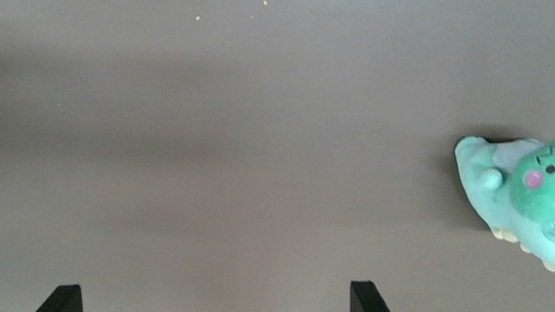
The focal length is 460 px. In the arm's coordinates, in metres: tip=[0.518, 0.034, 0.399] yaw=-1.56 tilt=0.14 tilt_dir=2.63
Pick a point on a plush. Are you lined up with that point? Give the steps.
Plush: at (545, 195)
Going straight down, the gripper lands at: (257, 97)
Offset right in the image ~ 0.264 m
Offset up in the image ~ -0.064 m
Image right, in the arm's axes = (cos(yaw), sin(yaw)) = (cos(-1.56), sin(-1.56)) = (0.011, -1.000)
Image up, in the arm's axes = (-sin(yaw), cos(yaw)) = (1.000, 0.011)
Move = offset right * image right + offset up * image up = 0.264 * (0.011, -1.000) + (-0.064) * (1.000, 0.011) = (-0.061, -0.265) m
New position = tip + move = (0.518, 0.034) + (-0.061, -0.265) = (0.457, -0.231) m
Distance to move = sqrt((-0.061)**2 + (-0.265)**2) = 0.272 m
Lined up (within 0.02 m)? 0.272 >= 0.02, so no
